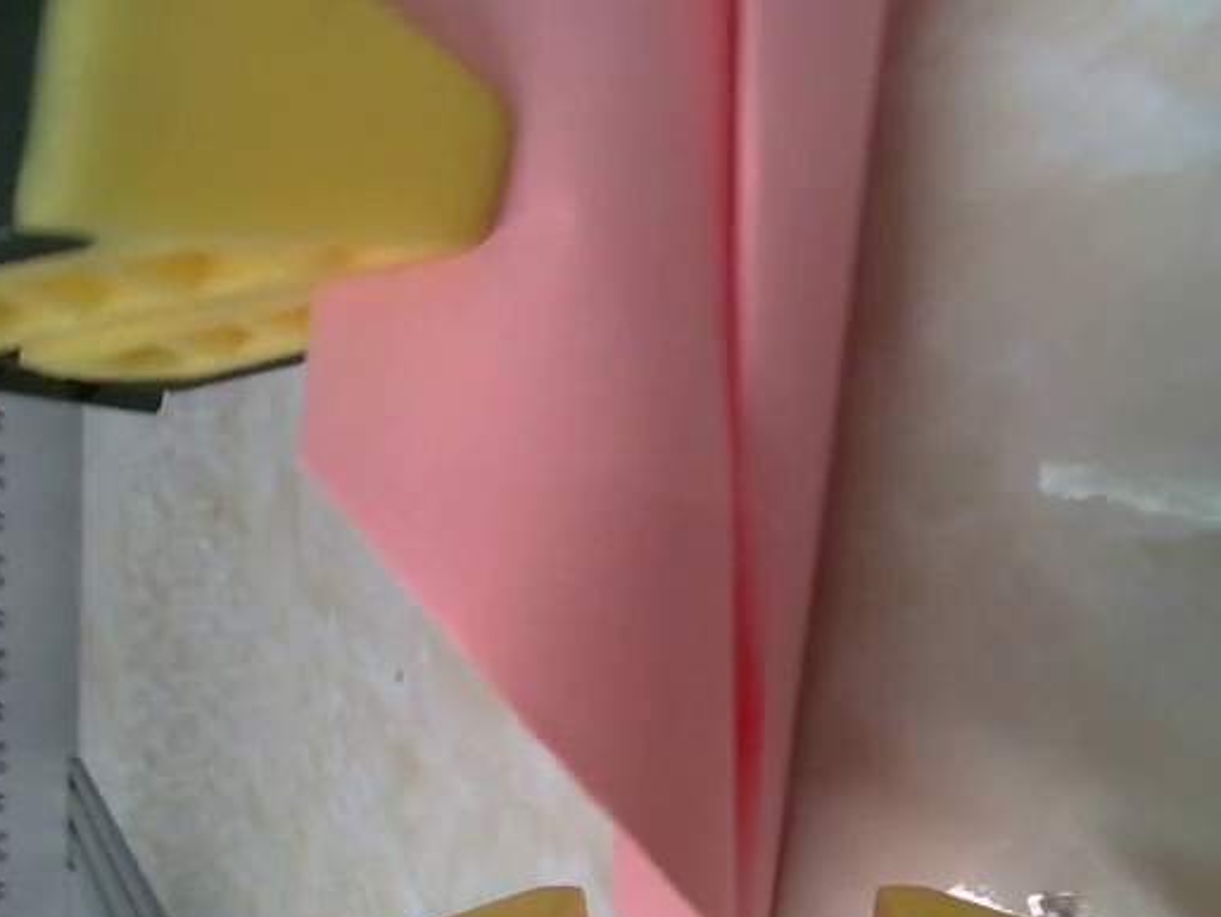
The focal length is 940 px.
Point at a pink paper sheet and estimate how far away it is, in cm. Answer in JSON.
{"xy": [571, 419], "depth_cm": 9.6}
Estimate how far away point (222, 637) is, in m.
0.340
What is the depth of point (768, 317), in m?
0.109
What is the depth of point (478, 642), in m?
0.099
